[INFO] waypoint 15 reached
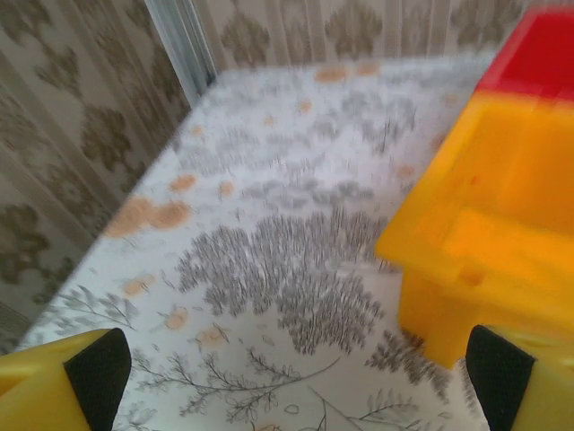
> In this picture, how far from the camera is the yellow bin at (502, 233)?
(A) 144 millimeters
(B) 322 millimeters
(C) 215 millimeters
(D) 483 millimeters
(C) 215 millimeters
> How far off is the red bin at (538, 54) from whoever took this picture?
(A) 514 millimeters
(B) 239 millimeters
(B) 239 millimeters
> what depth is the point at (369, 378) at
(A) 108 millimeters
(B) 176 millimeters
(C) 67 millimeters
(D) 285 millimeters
(B) 176 millimeters
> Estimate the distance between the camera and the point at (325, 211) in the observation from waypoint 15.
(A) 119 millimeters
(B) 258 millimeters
(B) 258 millimeters
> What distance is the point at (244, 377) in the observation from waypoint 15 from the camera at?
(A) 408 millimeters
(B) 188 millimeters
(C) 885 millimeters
(B) 188 millimeters
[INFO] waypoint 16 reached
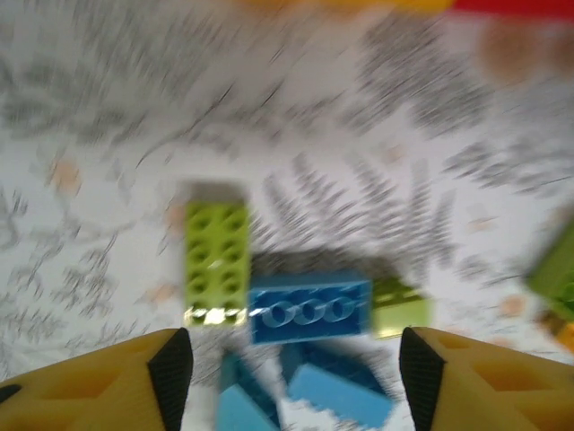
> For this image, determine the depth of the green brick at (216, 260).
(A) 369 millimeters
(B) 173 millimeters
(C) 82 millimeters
(B) 173 millimeters
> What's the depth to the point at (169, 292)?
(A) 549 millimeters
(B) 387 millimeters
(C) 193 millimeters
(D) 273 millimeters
(C) 193 millimeters
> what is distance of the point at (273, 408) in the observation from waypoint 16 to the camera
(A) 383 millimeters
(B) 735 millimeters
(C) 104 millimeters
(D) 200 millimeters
(D) 200 millimeters
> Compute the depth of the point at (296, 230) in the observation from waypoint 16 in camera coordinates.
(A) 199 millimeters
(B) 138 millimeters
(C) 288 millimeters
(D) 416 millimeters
(A) 199 millimeters
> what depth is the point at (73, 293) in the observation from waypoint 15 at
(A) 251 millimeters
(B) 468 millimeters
(A) 251 millimeters
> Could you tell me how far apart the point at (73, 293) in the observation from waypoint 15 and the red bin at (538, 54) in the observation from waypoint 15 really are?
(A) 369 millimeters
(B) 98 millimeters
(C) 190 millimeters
(A) 369 millimeters
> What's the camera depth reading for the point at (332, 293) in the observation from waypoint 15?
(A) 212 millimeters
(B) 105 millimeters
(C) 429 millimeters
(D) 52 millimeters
(A) 212 millimeters
